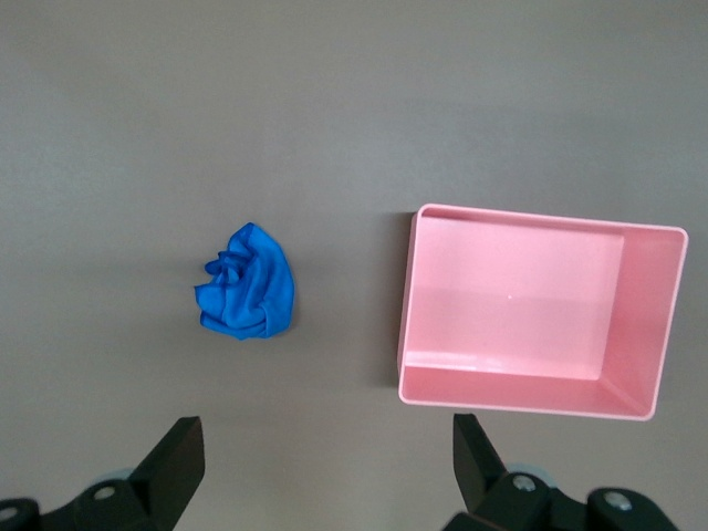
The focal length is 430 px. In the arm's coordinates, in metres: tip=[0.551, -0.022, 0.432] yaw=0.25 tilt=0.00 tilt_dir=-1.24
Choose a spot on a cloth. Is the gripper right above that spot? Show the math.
Cloth: pixel (247, 301)
Spot straight below the gripper: (345, 271)
Error right in the image ≈ -0.127 m
Error up in the image ≈ -0.030 m
Image right, in the arm's axes = (cos(yaw), sin(yaw)) = (cos(0.25), sin(0.25)) = (0.969, 0.247)
Image up, in the arm's axes = (-sin(yaw), cos(yaw)) = (-0.247, 0.969)
Move = error right × image right + error up × image up = -0.127 × (0.969, 0.247) + (-0.030) × (-0.247, 0.969) = (-0.116, -0.060) m
Goal = tip + move = (0.551, -0.022) + (-0.116, -0.060) = (0.435, -0.082) m
Length of the move = √((-0.116)² + (-0.060)²) = 0.131 m
Lined up (within 0.02 m)? 0.131 ≥ 0.02, so no
